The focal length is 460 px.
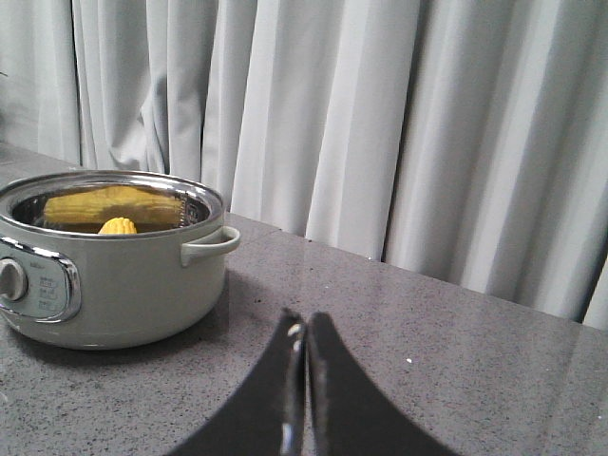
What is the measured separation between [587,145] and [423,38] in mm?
280

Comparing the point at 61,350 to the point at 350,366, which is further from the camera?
the point at 61,350

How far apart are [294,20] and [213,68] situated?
0.207 meters

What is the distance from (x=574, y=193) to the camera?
0.668 metres

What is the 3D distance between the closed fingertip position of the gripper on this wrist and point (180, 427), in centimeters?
33.7

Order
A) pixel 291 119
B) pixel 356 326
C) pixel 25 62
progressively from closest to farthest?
pixel 356 326 → pixel 291 119 → pixel 25 62

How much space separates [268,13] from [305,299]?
485 millimetres

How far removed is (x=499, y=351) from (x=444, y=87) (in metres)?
0.378

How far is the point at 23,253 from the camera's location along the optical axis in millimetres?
424

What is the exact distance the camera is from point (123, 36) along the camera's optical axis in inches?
39.48

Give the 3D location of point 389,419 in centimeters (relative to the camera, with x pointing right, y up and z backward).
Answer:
(1.2, -3.0, -7.1)

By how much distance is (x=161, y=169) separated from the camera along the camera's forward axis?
1.035 metres

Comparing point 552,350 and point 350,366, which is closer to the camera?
point 350,366

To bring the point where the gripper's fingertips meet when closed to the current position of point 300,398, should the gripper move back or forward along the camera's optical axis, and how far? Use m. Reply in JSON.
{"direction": "back", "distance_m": 0.026}

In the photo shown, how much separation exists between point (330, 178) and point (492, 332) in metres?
0.363

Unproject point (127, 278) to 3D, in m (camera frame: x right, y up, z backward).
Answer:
(-0.170, -0.057, -0.440)

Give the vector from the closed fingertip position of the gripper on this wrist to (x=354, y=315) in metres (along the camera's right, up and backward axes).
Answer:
(0.062, -0.098, -0.500)

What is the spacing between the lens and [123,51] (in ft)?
3.323

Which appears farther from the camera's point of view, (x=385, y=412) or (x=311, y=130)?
(x=311, y=130)

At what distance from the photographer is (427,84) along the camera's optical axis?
0.715m

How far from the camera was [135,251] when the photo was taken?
0.435m

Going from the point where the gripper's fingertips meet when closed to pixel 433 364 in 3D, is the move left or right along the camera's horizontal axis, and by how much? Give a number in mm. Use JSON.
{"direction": "right", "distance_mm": 143}

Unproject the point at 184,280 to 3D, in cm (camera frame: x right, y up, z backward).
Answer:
(-12.7, -6.5, -48.0)

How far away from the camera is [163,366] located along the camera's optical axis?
1.551 feet

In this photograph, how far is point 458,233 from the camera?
772 mm

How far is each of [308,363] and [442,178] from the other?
0.681m

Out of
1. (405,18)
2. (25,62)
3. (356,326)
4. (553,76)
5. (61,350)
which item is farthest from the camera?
(25,62)
